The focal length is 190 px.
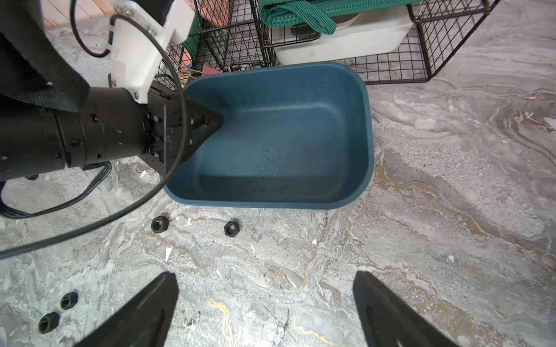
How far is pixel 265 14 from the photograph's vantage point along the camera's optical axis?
21.9 centimetres

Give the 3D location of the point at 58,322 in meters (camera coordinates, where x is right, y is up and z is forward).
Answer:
(-0.308, -0.208, 0.286)

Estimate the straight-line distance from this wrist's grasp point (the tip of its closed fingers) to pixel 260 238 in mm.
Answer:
170

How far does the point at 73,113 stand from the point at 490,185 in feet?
1.331

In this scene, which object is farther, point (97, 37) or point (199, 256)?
point (97, 37)

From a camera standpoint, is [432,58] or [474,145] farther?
[432,58]

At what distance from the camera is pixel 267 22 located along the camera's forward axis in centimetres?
22.5

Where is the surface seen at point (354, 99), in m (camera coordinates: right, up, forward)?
(0.107, 0.082, 0.238)

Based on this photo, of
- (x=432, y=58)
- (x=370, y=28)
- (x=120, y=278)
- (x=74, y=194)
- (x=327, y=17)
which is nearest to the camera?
(x=327, y=17)

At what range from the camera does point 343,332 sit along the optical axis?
21.5cm

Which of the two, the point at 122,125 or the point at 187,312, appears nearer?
the point at 122,125

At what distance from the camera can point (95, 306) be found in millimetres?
281

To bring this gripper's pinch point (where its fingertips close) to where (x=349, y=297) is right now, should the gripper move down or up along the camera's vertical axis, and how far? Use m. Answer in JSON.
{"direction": "down", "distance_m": 0.085}

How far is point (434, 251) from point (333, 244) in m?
0.109

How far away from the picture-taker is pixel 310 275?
0.237 meters

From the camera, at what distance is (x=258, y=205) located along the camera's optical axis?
0.204 metres

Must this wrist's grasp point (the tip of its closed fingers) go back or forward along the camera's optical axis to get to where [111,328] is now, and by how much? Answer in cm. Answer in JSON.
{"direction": "back", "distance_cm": 3.4}

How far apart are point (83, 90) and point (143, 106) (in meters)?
0.044

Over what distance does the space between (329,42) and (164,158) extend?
24.4 centimetres

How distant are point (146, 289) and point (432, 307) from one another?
27.2cm

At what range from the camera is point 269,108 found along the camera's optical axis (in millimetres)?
310

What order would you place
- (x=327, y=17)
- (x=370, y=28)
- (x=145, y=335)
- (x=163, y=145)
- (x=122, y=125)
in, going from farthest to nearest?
(x=370, y=28)
(x=327, y=17)
(x=163, y=145)
(x=122, y=125)
(x=145, y=335)

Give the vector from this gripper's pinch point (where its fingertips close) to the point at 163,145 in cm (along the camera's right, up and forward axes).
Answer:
(-9.8, 7.3, 8.8)

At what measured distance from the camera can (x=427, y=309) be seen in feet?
0.675

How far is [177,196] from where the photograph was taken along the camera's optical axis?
229 millimetres

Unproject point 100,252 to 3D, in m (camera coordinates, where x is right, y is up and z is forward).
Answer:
(-0.261, -0.119, 0.304)

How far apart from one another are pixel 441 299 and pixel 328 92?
0.256m
